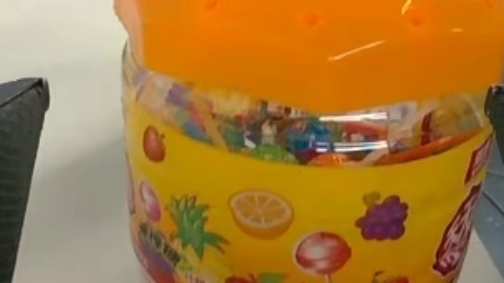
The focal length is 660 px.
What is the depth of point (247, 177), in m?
0.182
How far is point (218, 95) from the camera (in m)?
0.180
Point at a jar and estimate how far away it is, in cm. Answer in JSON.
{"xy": [314, 154], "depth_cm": 17.6}
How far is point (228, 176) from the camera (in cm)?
18.5
